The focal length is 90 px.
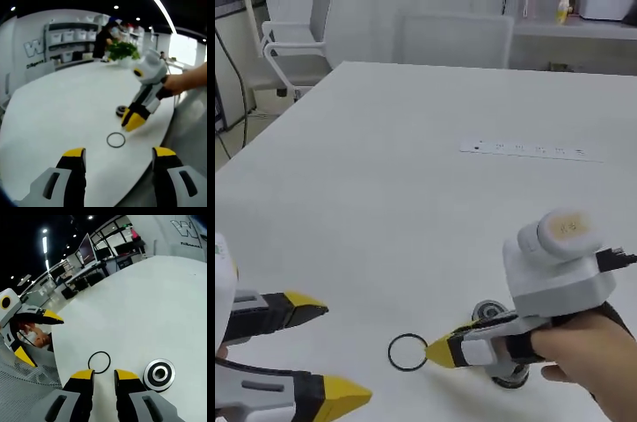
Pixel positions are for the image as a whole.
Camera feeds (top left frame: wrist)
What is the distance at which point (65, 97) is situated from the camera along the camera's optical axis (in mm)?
402

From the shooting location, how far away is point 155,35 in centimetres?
140.4

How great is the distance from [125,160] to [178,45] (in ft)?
17.73

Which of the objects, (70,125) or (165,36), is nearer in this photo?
(70,125)

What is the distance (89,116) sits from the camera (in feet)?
0.93

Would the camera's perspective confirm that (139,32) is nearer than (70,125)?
No

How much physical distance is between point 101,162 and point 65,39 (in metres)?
2.31

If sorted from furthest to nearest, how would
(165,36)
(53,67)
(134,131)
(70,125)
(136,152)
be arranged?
(165,36), (53,67), (70,125), (134,131), (136,152)

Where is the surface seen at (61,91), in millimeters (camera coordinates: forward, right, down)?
(459, -232, -62)

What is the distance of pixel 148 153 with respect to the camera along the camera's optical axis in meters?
0.16

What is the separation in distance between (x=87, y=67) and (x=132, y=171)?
41.21 inches

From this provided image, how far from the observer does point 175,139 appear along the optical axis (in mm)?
182

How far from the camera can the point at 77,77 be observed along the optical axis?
646 mm

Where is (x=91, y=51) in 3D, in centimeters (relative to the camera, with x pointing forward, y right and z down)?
(269.2, -45.9, -171.4)

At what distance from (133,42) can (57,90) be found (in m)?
4.09

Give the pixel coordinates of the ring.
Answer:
[116, 140]

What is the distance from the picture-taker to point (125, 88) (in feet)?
1.46

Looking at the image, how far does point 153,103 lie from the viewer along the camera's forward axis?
0.17 metres
